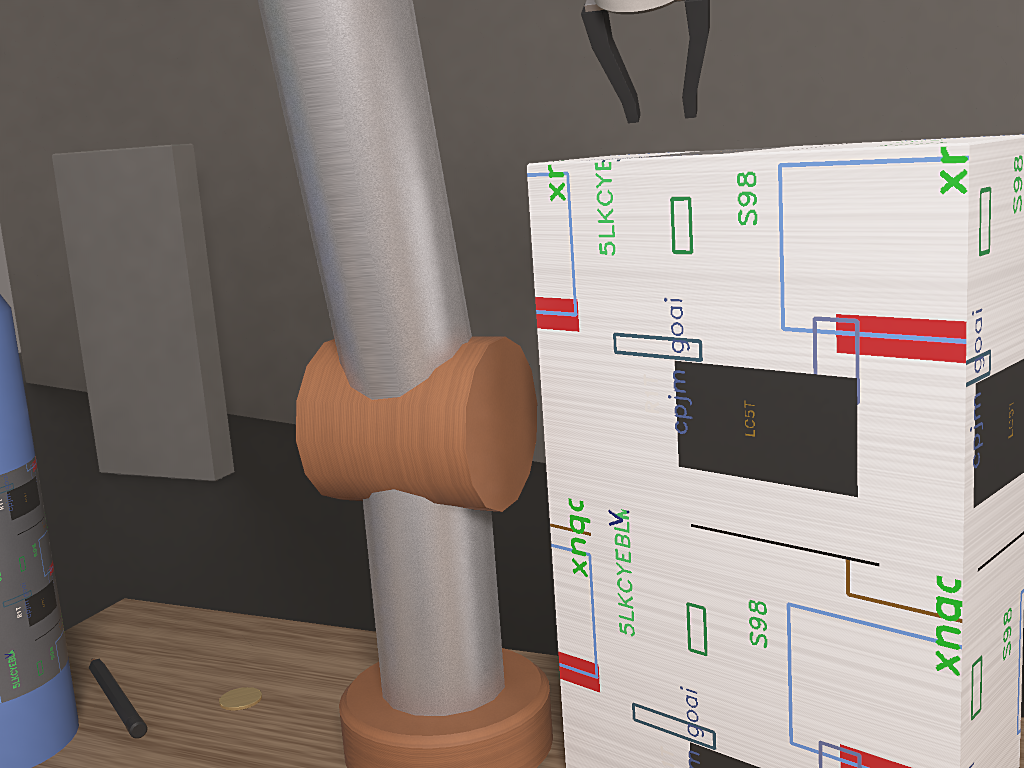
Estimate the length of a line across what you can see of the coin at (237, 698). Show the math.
True size ~ 2.4 cm
Opposite edges: (220, 698), (261, 698)
Size in the image = 261 - 220 = 41 px
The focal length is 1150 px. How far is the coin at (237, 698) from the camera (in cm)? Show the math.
Distance from the camera = focal length * true size / size in the image = 1150 * 2.4 / 41 = 67.3 cm
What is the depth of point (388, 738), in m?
0.531
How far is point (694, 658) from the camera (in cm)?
47.8
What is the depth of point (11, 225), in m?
5.014
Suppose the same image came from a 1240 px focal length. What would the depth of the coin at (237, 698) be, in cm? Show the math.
Distance from the camera = focal length * true size / size in the image = 1240 * 2.4 / 41 = 72.6 cm
